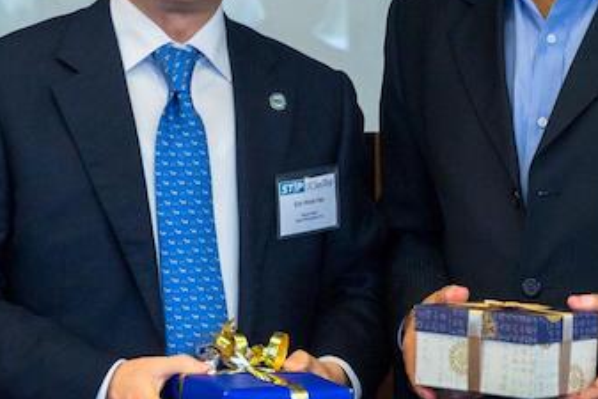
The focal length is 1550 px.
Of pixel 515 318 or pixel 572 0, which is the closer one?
pixel 515 318

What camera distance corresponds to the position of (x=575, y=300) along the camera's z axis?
2089mm

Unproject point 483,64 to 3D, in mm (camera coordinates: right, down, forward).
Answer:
(293, -214, 2442)

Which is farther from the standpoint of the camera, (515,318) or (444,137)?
(444,137)

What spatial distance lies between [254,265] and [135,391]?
32 centimetres

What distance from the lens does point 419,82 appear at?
2564mm

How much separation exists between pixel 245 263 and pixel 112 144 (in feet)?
0.87

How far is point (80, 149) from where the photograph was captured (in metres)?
2.29

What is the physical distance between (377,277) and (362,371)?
0.74ft

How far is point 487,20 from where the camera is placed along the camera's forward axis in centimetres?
250

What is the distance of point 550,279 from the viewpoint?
2270mm

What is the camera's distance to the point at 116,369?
2135mm

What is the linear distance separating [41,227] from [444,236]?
25.8 inches

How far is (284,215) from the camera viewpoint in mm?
2359

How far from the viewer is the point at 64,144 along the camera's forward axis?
230cm

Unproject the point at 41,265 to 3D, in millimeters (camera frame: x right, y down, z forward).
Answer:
(-377, 96, 2291)

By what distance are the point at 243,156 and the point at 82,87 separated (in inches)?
10.3

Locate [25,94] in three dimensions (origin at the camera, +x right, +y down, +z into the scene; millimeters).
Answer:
(-407, -156, 2321)

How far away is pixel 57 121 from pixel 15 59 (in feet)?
0.41

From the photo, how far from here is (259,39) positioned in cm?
252
